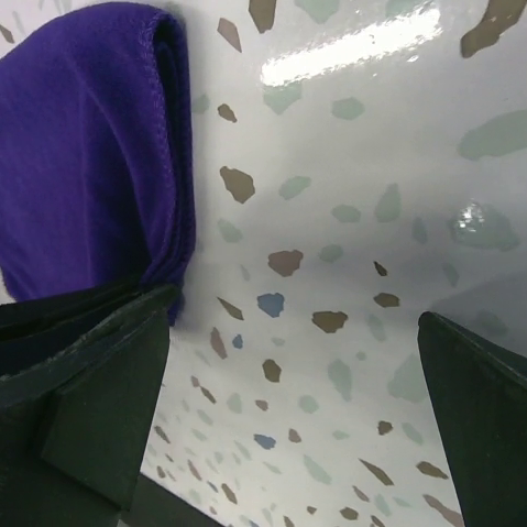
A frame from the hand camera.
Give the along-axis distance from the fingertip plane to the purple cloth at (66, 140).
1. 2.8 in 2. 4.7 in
2
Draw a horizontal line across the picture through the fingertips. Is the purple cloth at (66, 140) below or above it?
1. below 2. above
2
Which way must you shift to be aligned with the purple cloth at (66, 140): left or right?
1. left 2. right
1
